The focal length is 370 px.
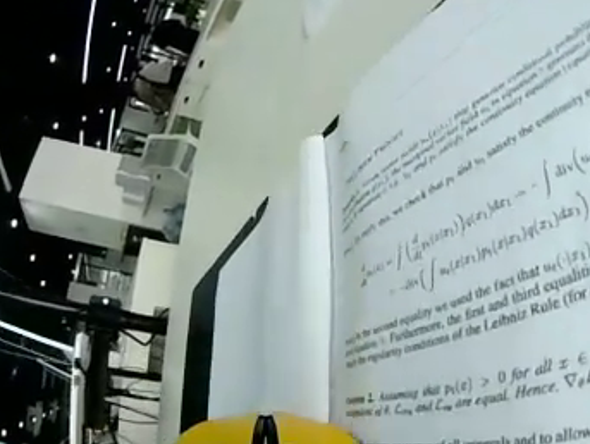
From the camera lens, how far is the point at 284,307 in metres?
0.159

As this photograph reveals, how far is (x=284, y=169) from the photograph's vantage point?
0.772 feet

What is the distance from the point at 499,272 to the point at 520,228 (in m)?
0.011

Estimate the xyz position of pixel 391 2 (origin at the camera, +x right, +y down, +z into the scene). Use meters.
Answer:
(0.051, -0.113, 0.157)

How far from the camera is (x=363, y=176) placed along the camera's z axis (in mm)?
129

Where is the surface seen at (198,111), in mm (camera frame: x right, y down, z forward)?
(-730, -879, 2679)

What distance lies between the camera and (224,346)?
9.60 inches

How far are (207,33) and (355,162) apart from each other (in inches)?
101.17

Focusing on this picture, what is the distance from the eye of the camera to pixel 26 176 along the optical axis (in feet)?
11.948

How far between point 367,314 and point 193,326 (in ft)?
0.975

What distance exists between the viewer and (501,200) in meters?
0.073

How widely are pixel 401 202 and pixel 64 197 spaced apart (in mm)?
4519

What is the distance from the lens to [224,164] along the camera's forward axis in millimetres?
414

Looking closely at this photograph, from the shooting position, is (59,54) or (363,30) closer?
(363,30)

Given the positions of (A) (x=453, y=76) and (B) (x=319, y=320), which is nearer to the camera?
(A) (x=453, y=76)

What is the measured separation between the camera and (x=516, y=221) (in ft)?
0.221

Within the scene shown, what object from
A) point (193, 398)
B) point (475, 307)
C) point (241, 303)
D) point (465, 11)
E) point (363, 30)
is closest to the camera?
point (475, 307)

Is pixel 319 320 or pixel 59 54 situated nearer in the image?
pixel 319 320

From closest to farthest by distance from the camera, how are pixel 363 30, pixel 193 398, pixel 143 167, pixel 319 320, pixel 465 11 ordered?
pixel 465 11
pixel 319 320
pixel 363 30
pixel 193 398
pixel 143 167

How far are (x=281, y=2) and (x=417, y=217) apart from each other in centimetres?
39.6

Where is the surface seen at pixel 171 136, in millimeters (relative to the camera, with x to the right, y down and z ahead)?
(-1042, -750, 2936)

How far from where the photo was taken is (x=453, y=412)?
0.067 metres

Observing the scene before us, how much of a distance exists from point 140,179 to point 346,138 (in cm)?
370.0
